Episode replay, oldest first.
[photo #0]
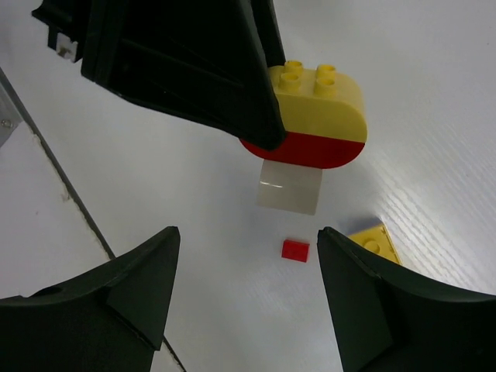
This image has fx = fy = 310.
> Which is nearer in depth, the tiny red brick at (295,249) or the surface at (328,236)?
The surface at (328,236) is nearer.
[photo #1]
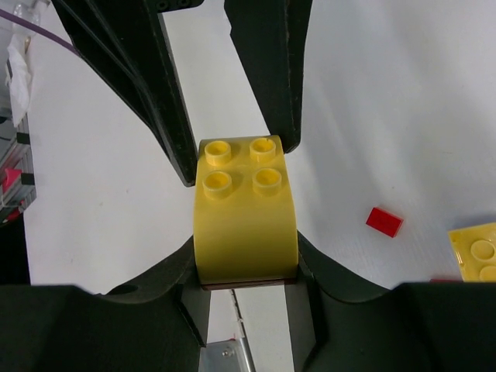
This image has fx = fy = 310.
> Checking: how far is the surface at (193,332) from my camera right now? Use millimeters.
Close to 94 mm.
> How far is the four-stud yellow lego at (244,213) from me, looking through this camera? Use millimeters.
Looks like 95 mm.
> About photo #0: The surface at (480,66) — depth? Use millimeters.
It's roughly 240 mm from the lens.
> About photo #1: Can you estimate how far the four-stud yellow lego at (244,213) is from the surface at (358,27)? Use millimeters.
Best guess: 251 mm.
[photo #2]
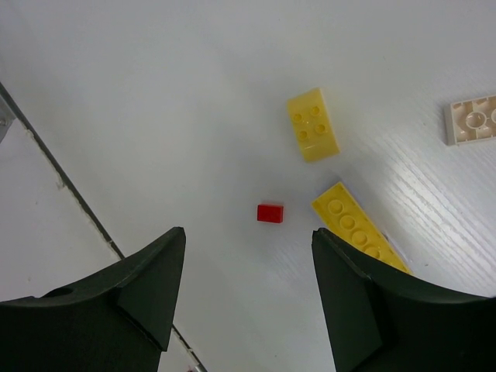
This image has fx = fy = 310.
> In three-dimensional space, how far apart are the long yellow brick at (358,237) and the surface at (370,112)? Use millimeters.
Close to 109 mm.
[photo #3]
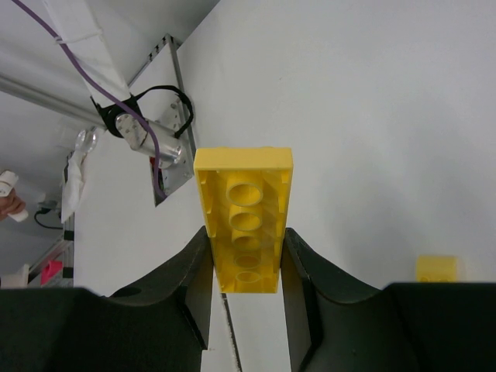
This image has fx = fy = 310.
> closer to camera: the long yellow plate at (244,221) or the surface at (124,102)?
The nearer one is the long yellow plate at (244,221).
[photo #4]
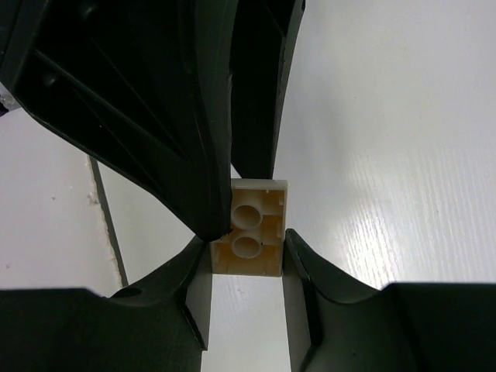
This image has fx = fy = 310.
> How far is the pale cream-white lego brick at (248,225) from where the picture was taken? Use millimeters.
The pale cream-white lego brick at (248,225) sits about 122 mm away.
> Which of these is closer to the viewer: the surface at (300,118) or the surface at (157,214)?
It looks like the surface at (300,118) is nearer.
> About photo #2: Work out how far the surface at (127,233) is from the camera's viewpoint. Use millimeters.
The depth is 369 mm.
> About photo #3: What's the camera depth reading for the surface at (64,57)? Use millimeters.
That's 760 mm.
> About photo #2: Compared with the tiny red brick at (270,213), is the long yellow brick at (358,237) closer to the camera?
Yes.
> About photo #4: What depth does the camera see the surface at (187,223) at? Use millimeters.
I'd say 113 mm.
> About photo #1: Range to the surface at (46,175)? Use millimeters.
I'd estimate 665 mm.
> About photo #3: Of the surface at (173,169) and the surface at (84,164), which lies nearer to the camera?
It looks like the surface at (173,169) is nearer.
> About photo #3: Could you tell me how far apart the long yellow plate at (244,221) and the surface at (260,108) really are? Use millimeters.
Roughly 403 mm in a straight line.
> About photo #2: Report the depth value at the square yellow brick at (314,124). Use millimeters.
266 mm, roughly.
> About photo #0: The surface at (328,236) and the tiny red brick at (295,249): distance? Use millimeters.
It comes to 157 mm.
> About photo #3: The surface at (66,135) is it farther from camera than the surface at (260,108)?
Yes.
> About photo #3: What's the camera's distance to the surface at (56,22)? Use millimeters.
Estimated at 402 mm.
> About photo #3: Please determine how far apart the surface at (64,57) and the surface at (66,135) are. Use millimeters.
roughly 333 mm
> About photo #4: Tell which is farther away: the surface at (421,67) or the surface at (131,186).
The surface at (131,186) sits farther back.
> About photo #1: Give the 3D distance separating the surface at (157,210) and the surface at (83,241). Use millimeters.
Approximately 225 mm.
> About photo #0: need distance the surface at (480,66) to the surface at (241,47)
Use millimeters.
The distance is about 229 mm.
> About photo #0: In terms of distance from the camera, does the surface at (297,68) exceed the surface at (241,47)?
Yes.
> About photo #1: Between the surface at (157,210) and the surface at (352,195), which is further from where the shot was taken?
The surface at (157,210) is further away.
